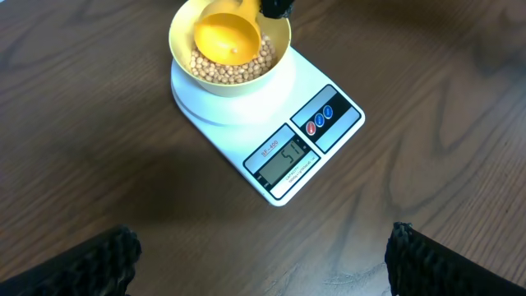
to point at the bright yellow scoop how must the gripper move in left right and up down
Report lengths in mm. Left: 35 mm, up: 59 mm
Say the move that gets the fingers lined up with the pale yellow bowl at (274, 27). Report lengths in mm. Right: 11 mm, up: 63 mm
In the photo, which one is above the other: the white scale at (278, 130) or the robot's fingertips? The white scale at (278, 130)
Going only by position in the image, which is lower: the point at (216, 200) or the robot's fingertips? The robot's fingertips
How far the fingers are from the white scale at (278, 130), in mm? Approximately 205 mm
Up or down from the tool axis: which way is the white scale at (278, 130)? Down
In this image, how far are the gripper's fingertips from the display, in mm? Approximately 198 mm
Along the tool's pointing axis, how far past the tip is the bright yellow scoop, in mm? Approximately 203 mm
